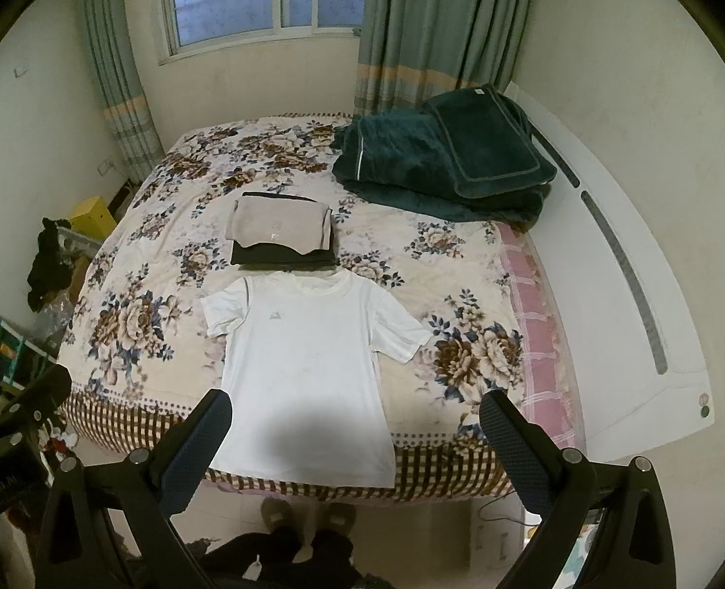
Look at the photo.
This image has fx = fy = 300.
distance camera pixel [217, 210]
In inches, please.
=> About 42.1in.
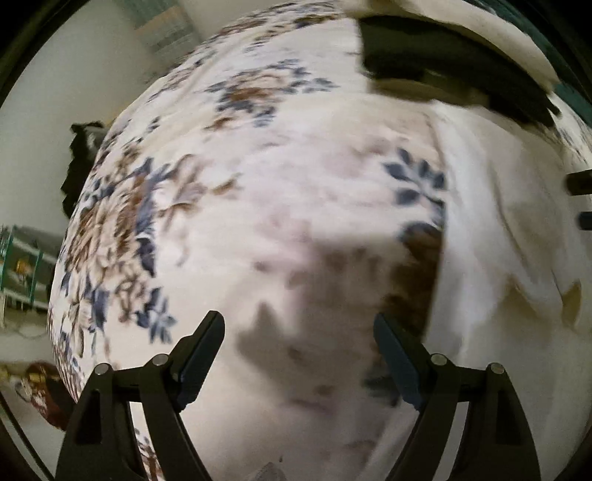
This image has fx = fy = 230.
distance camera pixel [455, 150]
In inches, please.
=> About 6.9in.
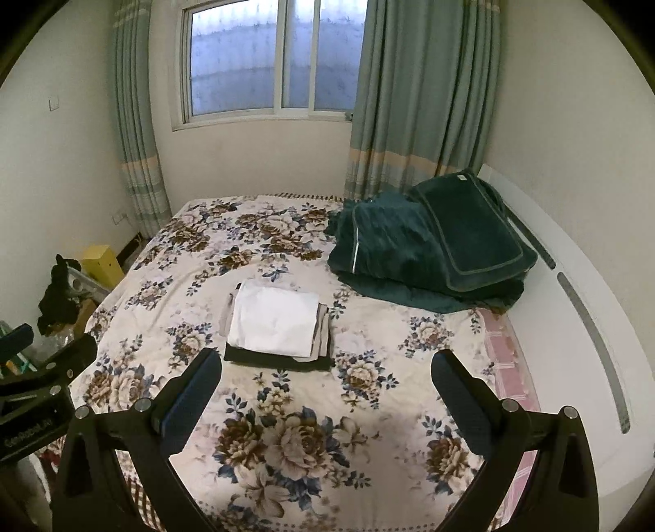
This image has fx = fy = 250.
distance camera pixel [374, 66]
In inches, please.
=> About 40.1in.
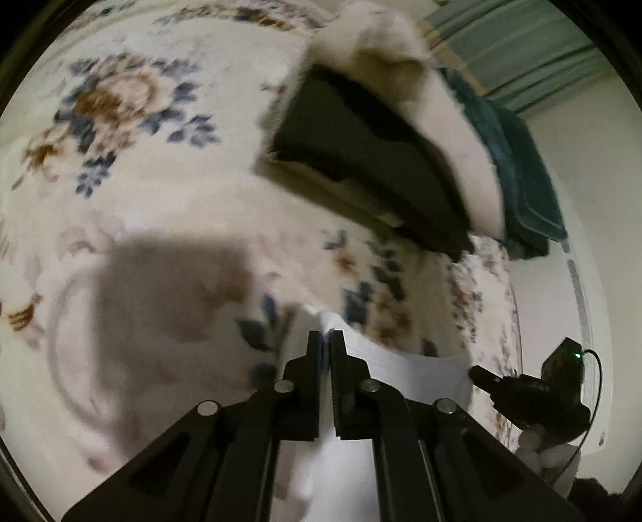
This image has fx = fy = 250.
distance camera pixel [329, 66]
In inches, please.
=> About 5.6in.
